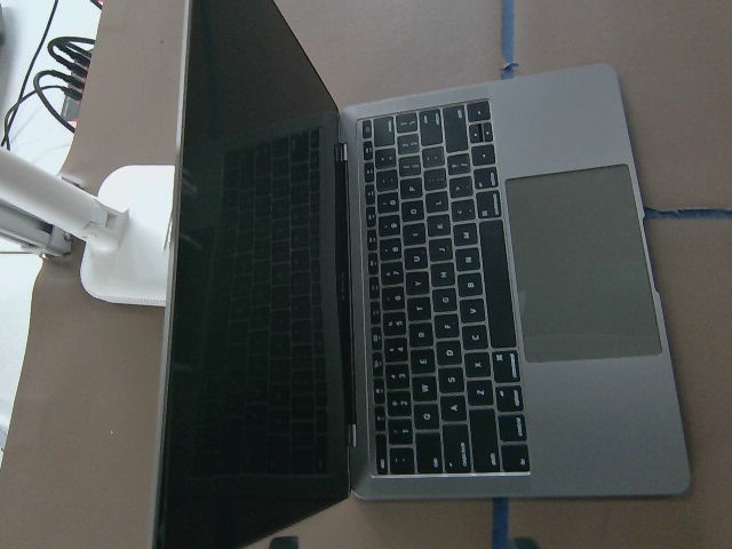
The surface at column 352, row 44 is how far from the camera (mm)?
~468 millimetres.
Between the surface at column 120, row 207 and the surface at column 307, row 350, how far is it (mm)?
~233 millimetres.
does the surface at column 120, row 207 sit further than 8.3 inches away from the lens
Yes.
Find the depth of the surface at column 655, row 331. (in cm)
~34.8 centimetres.
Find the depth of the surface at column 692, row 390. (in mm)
~336 millimetres.
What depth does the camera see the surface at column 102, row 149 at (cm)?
~50.3 centimetres.
